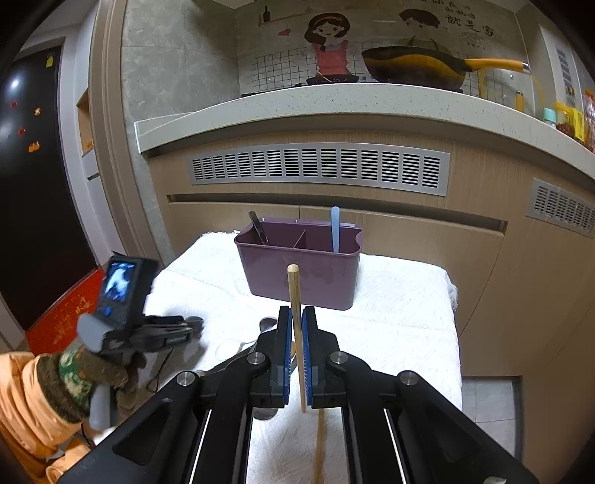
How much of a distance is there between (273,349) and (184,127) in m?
0.555

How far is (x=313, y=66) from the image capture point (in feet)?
2.400

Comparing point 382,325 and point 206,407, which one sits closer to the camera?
point 206,407

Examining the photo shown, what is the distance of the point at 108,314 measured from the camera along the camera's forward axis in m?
0.175

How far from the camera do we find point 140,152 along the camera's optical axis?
0.543 meters

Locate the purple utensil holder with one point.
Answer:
[301,272]

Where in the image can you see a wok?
(416, 69)

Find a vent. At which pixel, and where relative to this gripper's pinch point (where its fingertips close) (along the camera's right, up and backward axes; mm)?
[319, 166], offset (44, 198, -283)

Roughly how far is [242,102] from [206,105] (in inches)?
21.76

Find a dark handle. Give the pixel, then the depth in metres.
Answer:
[257, 228], 0.388 metres

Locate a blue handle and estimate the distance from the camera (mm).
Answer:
(335, 228), 351 mm

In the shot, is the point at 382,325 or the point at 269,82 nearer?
the point at 382,325

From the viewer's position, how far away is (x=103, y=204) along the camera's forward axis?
4.074ft

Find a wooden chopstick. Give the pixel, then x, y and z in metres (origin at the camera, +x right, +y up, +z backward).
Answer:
(295,297), at (0.000, -0.024, -0.119)

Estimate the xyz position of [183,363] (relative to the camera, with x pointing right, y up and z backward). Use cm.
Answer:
(-16.1, -15.8, -27.1)

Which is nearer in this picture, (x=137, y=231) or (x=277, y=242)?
(x=277, y=242)

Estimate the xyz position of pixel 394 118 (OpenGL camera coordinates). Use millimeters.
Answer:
(166, 224, -311)

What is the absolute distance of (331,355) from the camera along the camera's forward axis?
81 millimetres

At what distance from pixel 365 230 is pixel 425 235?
0.123 m

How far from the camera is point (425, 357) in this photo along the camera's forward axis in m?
0.247

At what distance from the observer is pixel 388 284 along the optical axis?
0.380 metres

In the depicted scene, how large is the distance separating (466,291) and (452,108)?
0.379 metres

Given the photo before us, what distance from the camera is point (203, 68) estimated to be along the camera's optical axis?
650 mm
